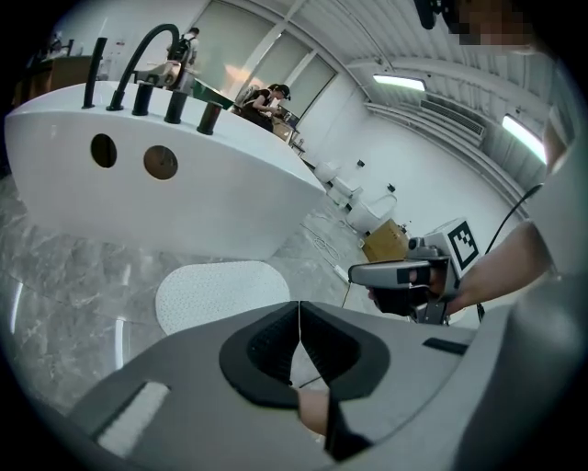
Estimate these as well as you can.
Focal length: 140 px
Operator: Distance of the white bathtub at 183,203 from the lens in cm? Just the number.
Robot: 39.6
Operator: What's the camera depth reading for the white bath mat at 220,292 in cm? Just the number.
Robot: 58.3
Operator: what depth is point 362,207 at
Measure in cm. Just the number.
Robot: 242.8
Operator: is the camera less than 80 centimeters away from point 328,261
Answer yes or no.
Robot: No.
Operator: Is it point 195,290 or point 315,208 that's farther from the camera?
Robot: point 315,208
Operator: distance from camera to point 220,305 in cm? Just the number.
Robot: 54.7
